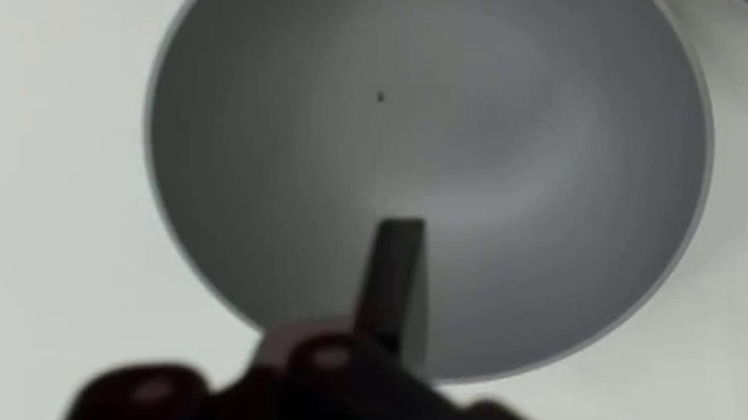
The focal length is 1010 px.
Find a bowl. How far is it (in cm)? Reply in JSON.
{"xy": [426, 67], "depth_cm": 35.8}
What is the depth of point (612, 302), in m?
0.326
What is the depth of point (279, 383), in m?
0.113
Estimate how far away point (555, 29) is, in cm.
34.0
